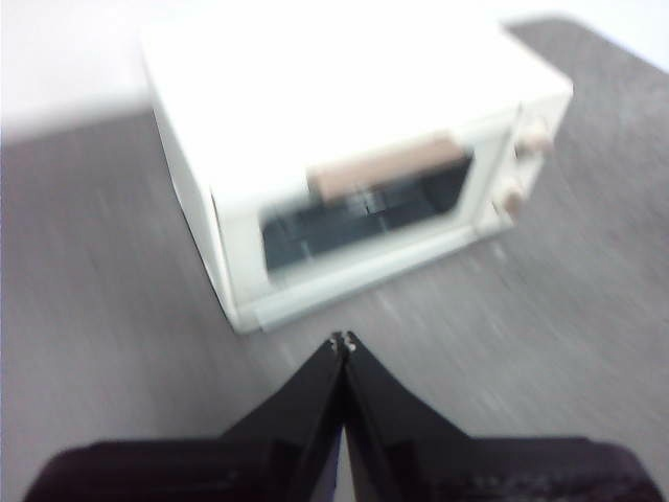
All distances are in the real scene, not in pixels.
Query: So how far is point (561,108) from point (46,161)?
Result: A string stretched from point (561,108) to point (46,161) would measure 644 millimetres.
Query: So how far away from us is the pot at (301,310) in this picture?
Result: I don't see the pot anywhere in the frame.
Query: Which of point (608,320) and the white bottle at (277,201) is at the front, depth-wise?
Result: I don't see a white bottle.
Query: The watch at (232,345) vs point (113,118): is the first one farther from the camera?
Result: No watch in view, so I can't say.
